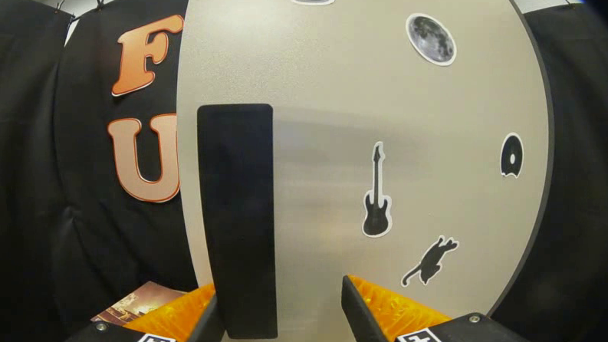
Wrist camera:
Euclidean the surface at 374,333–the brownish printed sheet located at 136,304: 24.1 in
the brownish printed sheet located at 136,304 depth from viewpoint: 16.4 in
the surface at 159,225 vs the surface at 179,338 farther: the surface at 159,225
